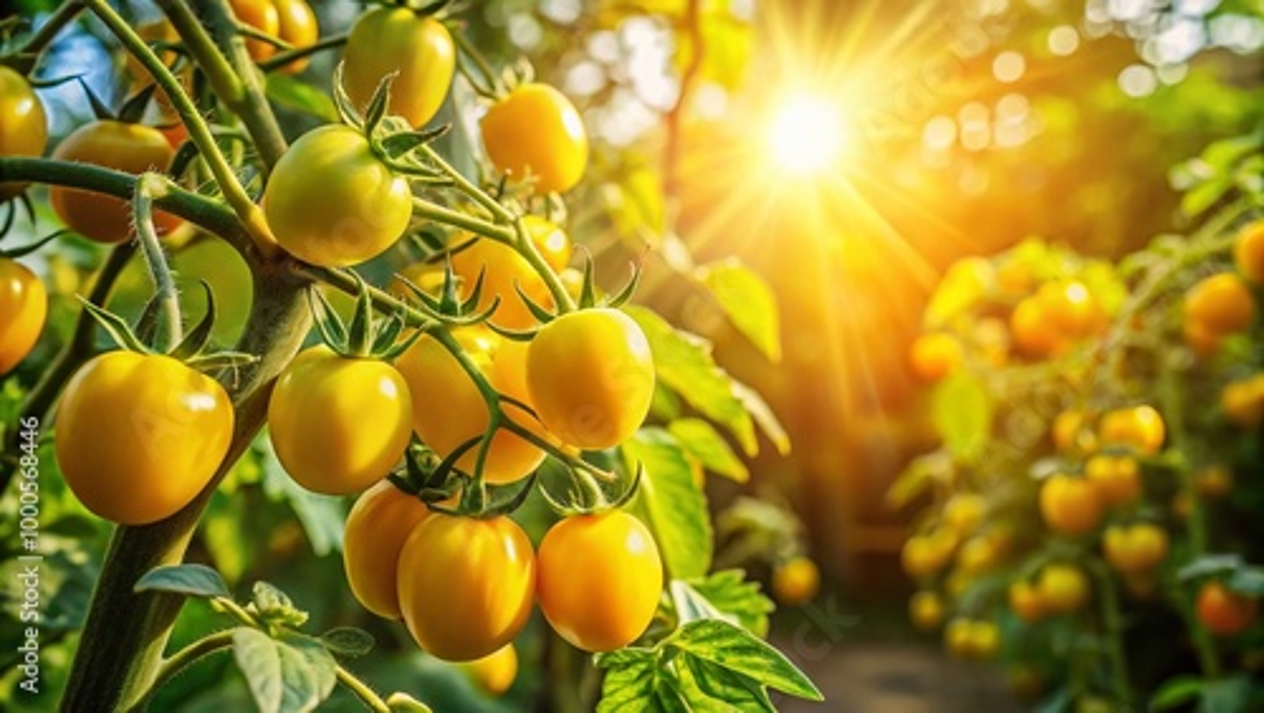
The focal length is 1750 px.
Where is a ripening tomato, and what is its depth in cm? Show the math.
Position in the image: (140, 436)
Edge pixels: (61, 474), (226, 393)
Apparent span = √((226 − 61)² + (474 − 393)²) = 184 px
Physical span ≈ 3.2 cm
Depth = focal length × physical span ÷ apparent span = 1750 × 3.2 ÷ 184 = 30.4 cm
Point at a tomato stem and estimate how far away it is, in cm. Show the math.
Position in the image: (158, 261)
Edge pixels: (142, 175), (170, 350)
Apparent span = √((170 − 142)² + (350 − 175)²) = 177 px
Physical span ≈ 3.1 cm
Depth = focal length × physical span ÷ apparent span = 1750 × 3.1 ÷ 177 = 30.6 cm
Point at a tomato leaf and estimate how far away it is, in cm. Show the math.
Position in the image: (744, 656)
Edge pixels: (681, 628), (820, 691)
Apparent span = √((820 − 681)² + (691 − 628)²) = 153 px
Physical span ≈ 3.1 cm
Depth = focal length × physical span ÷ apparent span = 1750 × 3.1 ÷ 153 = 35.5 cm
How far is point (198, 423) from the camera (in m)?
0.305
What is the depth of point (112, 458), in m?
0.304
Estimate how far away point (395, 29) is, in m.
0.356
